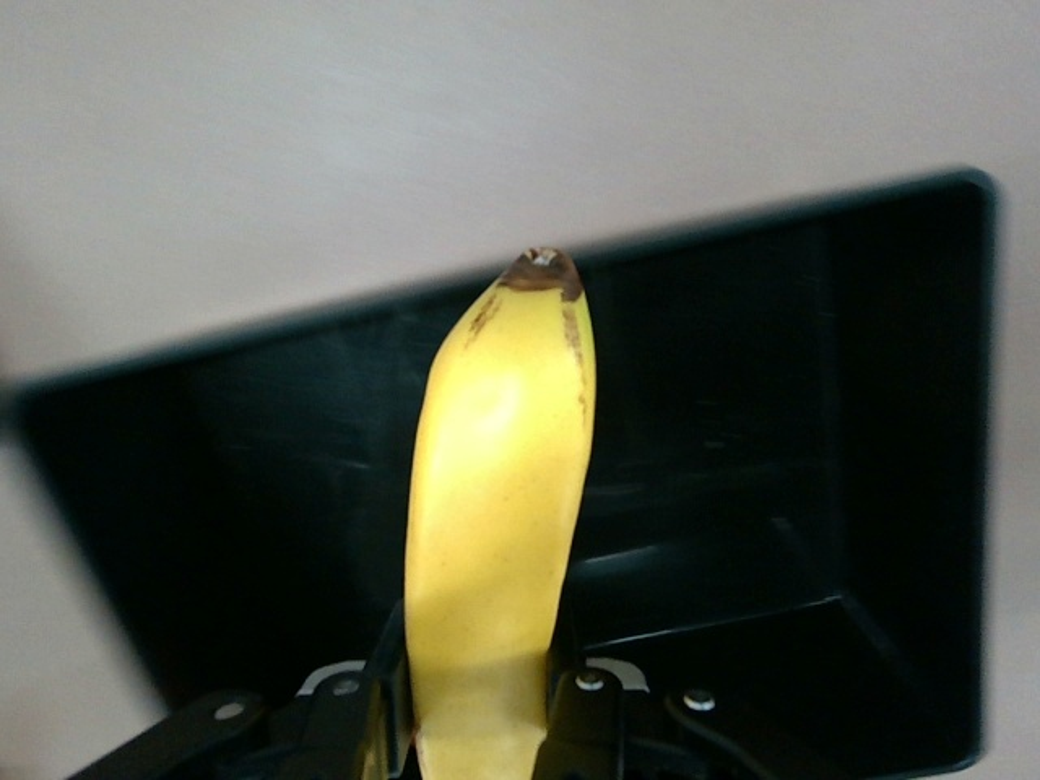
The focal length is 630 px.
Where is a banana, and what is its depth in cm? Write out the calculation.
Location: (504, 439)
Opposite edges: (410, 503), (573, 526)
Apparent span = sqrt((573 - 410)**2 + (526 - 503)**2) = 165 px
Real span ~ 3.4 cm
Distance from the camera = focal length * real span / apparent span = 630 * 3.4 / 165 = 13.0 cm
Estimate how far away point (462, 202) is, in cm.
27.7
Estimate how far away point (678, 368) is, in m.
0.303
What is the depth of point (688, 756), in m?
0.103
